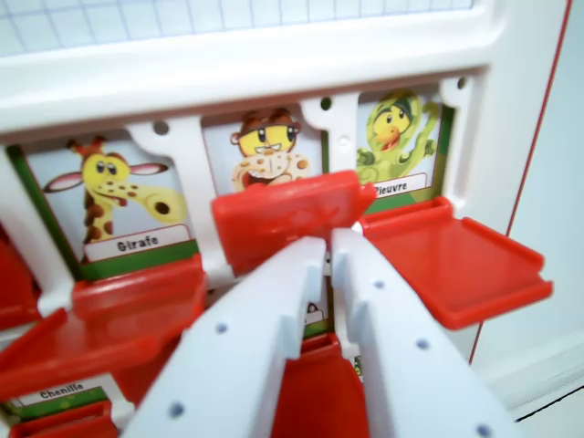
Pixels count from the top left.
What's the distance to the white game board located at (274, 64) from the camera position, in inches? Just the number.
2.1

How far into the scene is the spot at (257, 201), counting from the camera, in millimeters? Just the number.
62

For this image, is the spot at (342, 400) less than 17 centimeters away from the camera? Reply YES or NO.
YES

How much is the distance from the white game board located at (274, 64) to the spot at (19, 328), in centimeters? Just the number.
7.1

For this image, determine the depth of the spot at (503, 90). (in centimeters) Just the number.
6.8

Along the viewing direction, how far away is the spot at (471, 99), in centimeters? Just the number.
7.0

